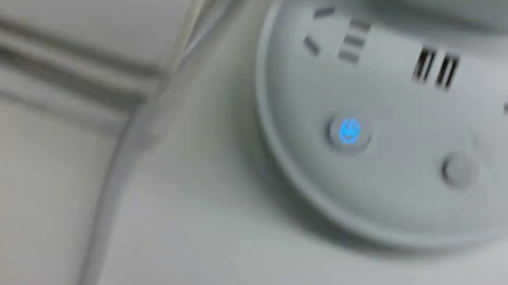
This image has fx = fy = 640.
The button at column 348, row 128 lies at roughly 24.4 cm from the camera.
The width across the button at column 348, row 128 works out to 1.6 cm.
